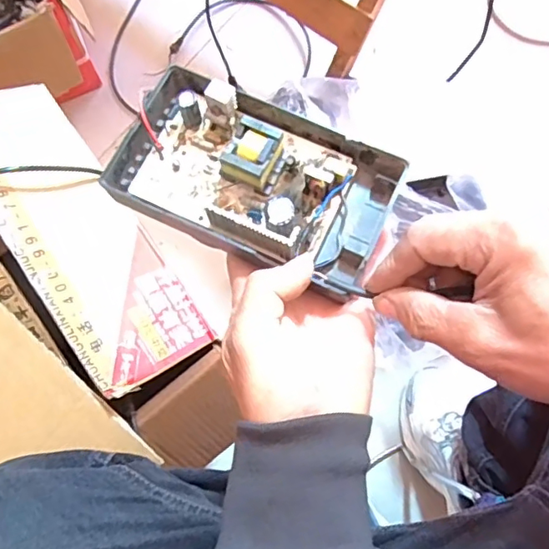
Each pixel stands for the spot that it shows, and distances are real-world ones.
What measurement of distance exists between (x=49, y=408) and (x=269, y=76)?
0.612 metres

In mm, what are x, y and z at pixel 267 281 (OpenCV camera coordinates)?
(-4, 4, 301)

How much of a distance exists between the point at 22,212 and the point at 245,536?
0.345 meters

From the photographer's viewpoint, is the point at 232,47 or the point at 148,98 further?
the point at 232,47

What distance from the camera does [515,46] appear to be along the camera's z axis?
0.859 metres

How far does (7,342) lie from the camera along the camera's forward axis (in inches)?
18.90

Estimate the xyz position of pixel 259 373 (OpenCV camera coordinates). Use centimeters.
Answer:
(-0.7, 5.0, 28.3)

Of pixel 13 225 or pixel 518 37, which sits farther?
pixel 518 37

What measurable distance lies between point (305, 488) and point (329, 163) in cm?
18.7

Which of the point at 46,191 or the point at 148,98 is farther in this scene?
the point at 46,191

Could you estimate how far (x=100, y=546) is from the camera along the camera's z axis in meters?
0.291

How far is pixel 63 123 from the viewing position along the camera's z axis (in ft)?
1.799

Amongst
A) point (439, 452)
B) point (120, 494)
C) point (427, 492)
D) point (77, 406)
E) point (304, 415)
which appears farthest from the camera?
point (427, 492)

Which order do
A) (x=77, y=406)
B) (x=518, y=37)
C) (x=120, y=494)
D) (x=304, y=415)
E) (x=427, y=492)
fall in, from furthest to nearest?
(x=518, y=37)
(x=427, y=492)
(x=77, y=406)
(x=120, y=494)
(x=304, y=415)

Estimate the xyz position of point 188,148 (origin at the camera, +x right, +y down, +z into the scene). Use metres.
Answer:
(-0.055, -0.081, 0.361)

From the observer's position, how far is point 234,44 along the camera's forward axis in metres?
0.878

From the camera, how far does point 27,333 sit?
47.4 cm

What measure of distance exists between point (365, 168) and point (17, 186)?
31.4 cm

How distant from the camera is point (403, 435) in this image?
753 mm

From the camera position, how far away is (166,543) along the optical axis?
0.307m

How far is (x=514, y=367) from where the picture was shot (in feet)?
0.837

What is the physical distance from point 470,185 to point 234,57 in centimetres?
41.4

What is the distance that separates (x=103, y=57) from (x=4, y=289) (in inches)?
19.94
